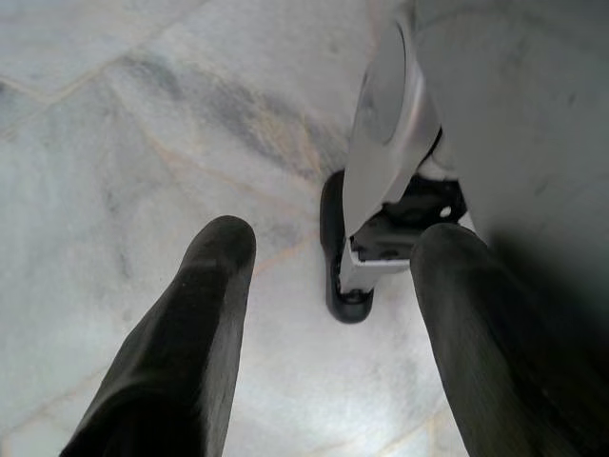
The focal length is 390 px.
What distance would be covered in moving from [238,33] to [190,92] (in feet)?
0.323

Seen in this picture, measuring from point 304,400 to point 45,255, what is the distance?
40.1 cm

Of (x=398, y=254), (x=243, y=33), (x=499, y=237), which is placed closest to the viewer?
(x=499, y=237)

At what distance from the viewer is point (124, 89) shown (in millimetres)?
500

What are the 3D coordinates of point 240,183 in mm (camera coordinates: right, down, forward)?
(-89, -61, 514)

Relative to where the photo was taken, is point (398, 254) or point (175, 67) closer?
point (398, 254)

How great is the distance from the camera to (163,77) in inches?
19.71

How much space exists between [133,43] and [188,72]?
7.9 centimetres

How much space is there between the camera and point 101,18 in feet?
1.609

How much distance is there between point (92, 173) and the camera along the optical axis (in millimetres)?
506

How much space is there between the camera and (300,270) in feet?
1.724

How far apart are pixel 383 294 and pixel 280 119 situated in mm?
276

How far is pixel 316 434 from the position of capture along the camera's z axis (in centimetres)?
54.1

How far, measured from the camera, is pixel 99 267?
0.514 meters

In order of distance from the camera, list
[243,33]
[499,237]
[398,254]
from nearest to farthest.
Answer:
[499,237]
[398,254]
[243,33]

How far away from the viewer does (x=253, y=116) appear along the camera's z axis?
1.668 feet

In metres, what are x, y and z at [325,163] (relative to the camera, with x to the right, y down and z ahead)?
(0.025, -0.088, 0.517)

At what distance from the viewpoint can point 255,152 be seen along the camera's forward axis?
51.2cm

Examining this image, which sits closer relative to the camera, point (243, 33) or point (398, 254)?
point (398, 254)

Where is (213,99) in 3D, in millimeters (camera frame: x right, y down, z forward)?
(-123, -170, 505)

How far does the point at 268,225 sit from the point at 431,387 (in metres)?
0.325

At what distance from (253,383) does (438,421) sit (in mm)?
270
